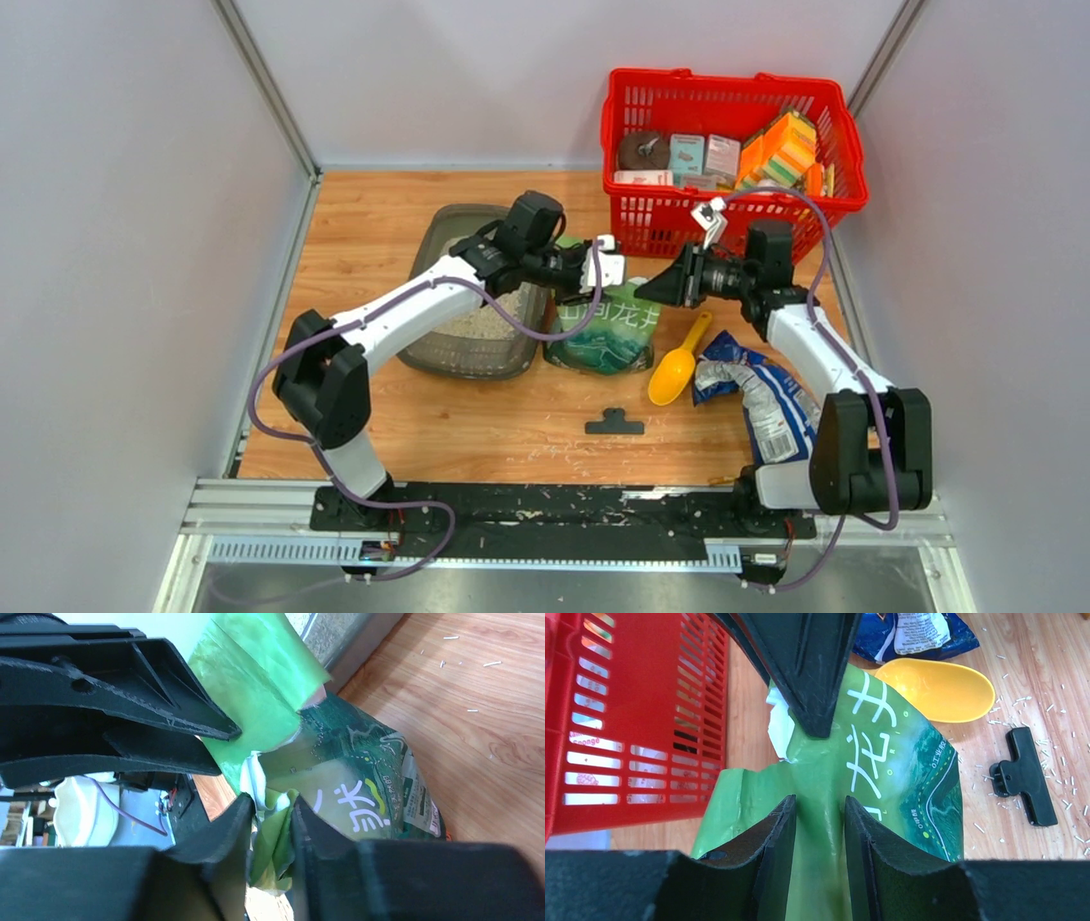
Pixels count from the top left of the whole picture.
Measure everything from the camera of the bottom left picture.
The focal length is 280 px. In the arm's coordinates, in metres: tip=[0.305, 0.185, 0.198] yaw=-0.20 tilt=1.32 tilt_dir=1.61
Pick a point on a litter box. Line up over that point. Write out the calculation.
Litter box: pixel (363, 646)
Where the gripper would land: (393, 828)
Gap right in the picture ≈ 0.014 m, after correcting for the viewing angle (in raw pixels, the point is left of the landing spot)
Gap up in the picture ≈ 0.193 m
Picture right, in the arm's axes = (cos(yaw), sin(yaw)) = (cos(-0.20), sin(-0.20)) = (0.980, -0.199)
Picture up, in the arm's axes = (-sin(yaw), cos(yaw)) = (0.199, 0.980)
Move = gap right × picture right + gap up × picture up = 0.014 × (0.980, -0.199) + 0.193 × (0.199, 0.980) = (0.052, 0.186) m
New position = tip + move = (0.305, 0.185) + (0.052, 0.186) = (0.357, 0.371) m
Length of the move = √(0.052² + 0.186²) = 0.193 m
Lined up before moving (within 0.02 m)? 0.193 ≥ 0.02, so no
